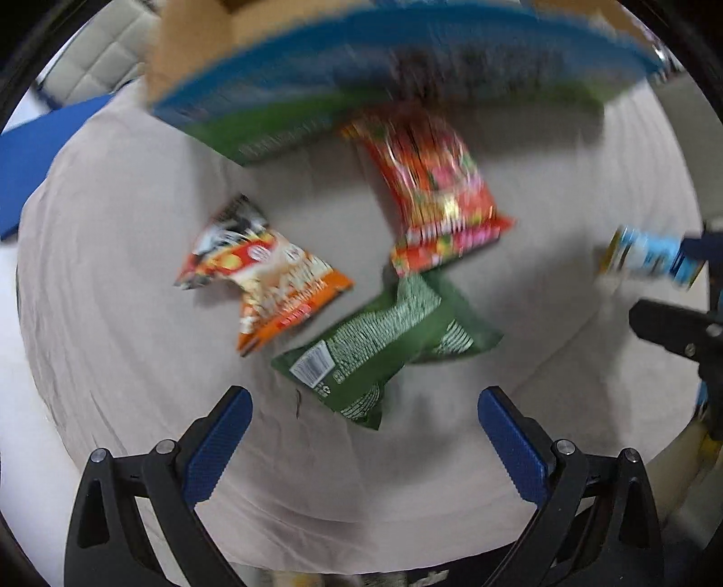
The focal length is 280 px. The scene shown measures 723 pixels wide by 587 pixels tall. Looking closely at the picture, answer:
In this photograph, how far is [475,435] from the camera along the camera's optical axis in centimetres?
17.0

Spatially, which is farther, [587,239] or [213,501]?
[213,501]

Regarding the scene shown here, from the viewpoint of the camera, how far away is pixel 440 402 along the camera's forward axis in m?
0.170

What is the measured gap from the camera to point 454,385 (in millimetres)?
168

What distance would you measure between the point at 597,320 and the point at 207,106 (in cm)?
27.5

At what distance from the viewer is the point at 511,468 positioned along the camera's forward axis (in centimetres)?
7.2

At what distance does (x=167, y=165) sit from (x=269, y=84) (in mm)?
152

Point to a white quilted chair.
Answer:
[99, 68]

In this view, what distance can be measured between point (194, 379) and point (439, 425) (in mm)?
188

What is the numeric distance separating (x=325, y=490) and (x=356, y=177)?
231 millimetres

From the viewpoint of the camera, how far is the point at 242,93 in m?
0.088

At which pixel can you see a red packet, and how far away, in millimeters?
[434, 193], 130 millimeters

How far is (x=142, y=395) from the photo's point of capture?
7.63 inches

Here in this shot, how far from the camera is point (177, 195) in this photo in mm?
172

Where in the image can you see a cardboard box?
(406, 59)

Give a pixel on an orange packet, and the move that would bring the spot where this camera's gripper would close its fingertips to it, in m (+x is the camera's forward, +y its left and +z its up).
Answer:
(267, 276), offset (0.021, 0.054, 0.051)

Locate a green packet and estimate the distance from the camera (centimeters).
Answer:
(384, 343), 13.9 centimeters

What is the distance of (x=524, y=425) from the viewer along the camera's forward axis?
0.245 feet

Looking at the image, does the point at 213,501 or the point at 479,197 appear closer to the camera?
the point at 479,197

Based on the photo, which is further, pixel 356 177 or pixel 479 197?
pixel 356 177

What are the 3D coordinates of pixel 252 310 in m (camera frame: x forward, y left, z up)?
(0.147, 0.062, -0.003)

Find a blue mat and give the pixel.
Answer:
[26,157]

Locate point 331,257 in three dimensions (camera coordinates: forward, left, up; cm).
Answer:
(16.8, 2.0, 3.0)
